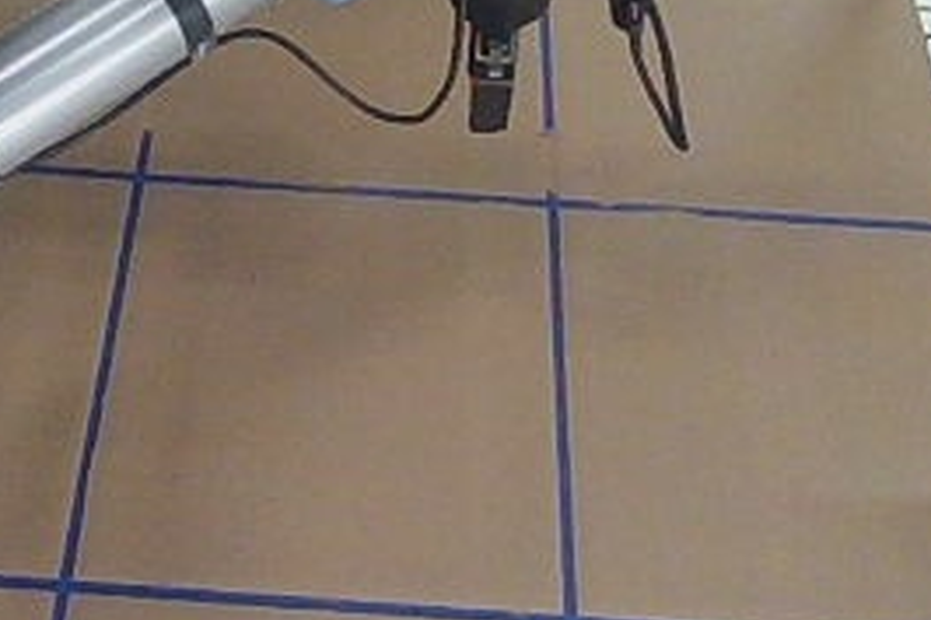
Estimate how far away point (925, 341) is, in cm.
115.0
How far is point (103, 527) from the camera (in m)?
1.052
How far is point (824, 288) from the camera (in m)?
1.184
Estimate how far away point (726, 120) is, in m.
1.298
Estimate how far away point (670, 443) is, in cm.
109.4
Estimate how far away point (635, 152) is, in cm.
127.1
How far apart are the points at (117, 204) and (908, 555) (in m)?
0.748
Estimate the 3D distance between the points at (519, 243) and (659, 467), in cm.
24.5
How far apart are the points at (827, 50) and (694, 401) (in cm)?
45.7
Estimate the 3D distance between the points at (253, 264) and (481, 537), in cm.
32.6
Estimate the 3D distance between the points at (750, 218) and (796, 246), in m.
0.048
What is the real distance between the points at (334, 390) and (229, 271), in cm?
15.6
